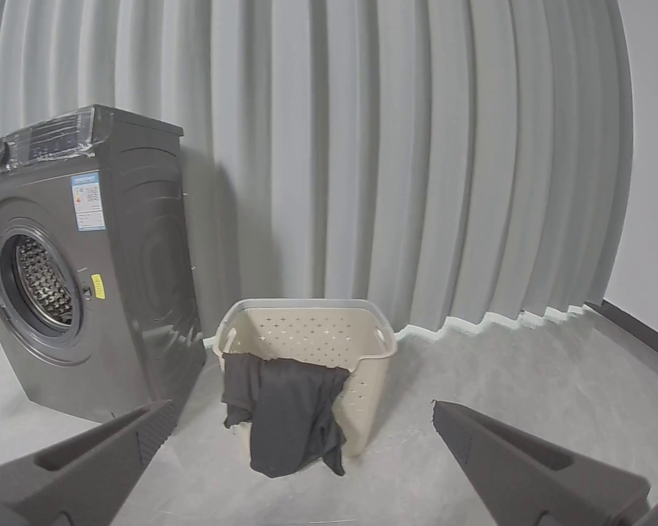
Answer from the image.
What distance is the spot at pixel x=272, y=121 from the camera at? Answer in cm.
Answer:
94.0
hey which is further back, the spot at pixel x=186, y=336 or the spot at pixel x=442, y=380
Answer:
spot at pixel x=442, y=380
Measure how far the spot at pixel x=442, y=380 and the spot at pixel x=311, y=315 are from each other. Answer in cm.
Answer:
57.9
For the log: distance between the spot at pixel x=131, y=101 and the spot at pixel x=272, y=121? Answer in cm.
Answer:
53.6
